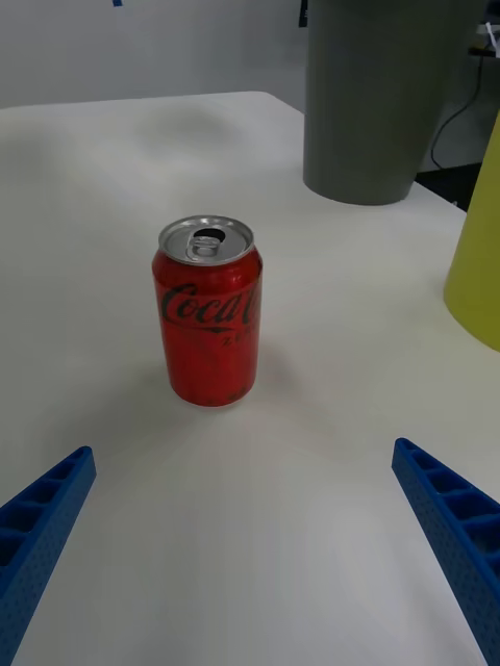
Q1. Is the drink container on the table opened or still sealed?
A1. Opened

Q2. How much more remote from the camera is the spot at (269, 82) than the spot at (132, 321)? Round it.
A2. 141 cm

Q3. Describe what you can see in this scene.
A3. A red Coca-Cola can stands on a white table between two blue gripper fingers. Behind it is a large dark grey container, and part of a yellow-green object shows at the right edge. A pale wall and a dark cable are in the background.

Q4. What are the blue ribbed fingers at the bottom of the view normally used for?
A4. Gripping and picking up objects

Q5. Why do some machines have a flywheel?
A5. A flywheel stores rotational energy and helps keep the machine's speed steady.

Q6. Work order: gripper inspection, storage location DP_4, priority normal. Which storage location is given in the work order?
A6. DP_4

